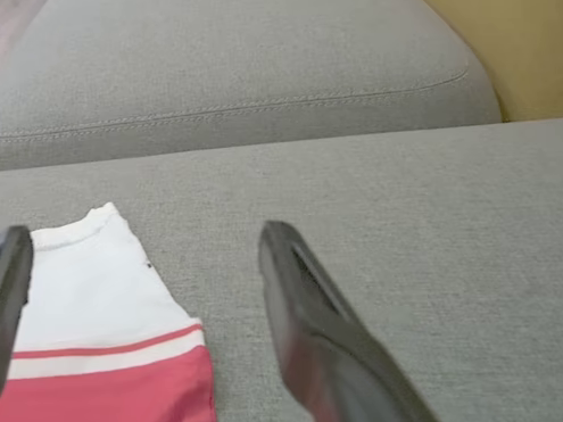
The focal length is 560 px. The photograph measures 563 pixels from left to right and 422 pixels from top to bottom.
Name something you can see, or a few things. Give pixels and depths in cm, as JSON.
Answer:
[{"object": "white sleeve", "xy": [92, 289], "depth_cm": 26.5}]

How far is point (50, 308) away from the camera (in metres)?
0.25

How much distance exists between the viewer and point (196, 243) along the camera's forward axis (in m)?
0.30

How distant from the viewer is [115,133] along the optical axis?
525 mm

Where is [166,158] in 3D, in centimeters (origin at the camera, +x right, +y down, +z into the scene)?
(-8.2, -3.8, 40.1)

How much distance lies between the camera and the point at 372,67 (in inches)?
22.03

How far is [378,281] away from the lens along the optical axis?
0.28 metres

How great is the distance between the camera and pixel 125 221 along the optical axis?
32.2 cm

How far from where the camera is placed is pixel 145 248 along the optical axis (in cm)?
29.7

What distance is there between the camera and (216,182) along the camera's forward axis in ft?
1.18

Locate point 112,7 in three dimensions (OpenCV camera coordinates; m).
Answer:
(-0.220, -0.271, 0.710)

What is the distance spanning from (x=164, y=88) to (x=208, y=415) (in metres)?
0.40

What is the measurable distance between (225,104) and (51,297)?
317 millimetres

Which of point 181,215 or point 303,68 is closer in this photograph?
point 181,215

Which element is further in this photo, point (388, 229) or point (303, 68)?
point (303, 68)

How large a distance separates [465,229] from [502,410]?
0.347 feet

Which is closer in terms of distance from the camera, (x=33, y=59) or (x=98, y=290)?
(x=98, y=290)

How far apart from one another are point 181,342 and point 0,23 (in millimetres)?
2092
